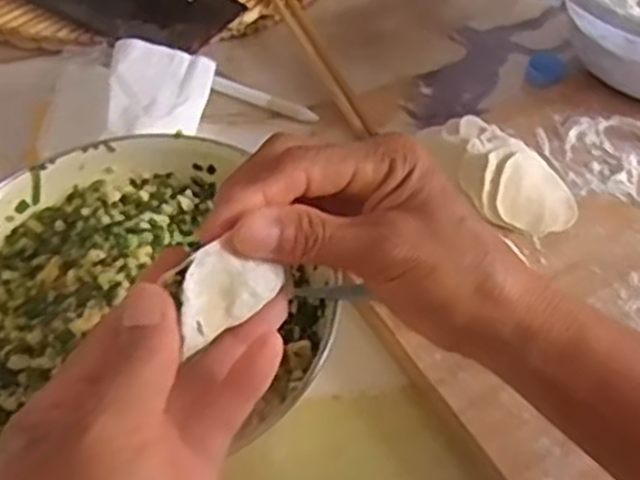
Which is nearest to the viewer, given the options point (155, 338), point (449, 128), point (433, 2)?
point (155, 338)

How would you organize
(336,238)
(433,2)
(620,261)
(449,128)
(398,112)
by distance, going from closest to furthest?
(336,238) → (620,261) → (449,128) → (398,112) → (433,2)

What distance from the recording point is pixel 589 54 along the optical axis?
1.978 ft

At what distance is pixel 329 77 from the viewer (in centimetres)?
61.7

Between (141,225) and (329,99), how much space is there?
0.233m

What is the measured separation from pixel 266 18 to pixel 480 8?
0.671ft

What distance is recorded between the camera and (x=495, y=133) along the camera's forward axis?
530 millimetres

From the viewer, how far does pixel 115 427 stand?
0.744 feet

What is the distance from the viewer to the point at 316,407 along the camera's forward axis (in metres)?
0.439

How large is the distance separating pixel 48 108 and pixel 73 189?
4.97 inches

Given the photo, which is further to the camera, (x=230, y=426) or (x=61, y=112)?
(x=61, y=112)

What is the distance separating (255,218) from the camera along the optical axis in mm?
277

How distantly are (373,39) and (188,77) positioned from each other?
0.183 metres

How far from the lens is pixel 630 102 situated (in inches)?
22.92

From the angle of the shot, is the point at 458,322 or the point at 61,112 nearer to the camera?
the point at 458,322

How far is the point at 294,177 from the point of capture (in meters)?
0.283

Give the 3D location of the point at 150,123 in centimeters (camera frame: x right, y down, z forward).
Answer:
(-11.1, -7.7, 52.5)

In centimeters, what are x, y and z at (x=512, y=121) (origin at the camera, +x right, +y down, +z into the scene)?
(14.8, -9.1, 58.8)

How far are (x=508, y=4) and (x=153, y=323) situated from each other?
1.844 ft

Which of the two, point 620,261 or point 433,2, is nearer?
point 620,261

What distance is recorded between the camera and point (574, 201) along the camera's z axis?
0.523 meters

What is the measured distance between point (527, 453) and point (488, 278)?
15.9cm

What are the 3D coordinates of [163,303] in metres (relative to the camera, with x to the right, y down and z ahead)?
(-0.050, 0.020, 0.259)
